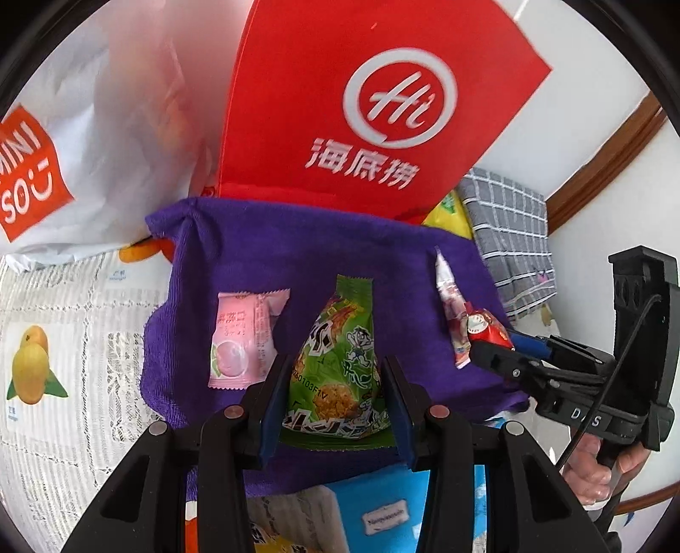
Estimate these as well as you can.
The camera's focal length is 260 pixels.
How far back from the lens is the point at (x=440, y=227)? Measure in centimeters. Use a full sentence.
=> The z-distance from the camera to the point at (x=440, y=227) is 29.5 centimeters.
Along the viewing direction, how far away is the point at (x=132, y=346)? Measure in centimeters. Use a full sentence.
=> In this image, the depth of the point at (x=132, y=346) is roughly 14.0 centimeters.
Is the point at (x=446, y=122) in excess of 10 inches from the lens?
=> No
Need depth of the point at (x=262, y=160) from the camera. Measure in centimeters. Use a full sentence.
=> The point at (x=262, y=160) appears at a camera distance of 17.0 centimeters.
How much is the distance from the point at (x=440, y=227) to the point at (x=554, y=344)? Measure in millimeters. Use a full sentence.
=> A string stretched from the point at (x=440, y=227) to the point at (x=554, y=344) would measure 192 millimeters.
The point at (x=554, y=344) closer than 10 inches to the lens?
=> Yes
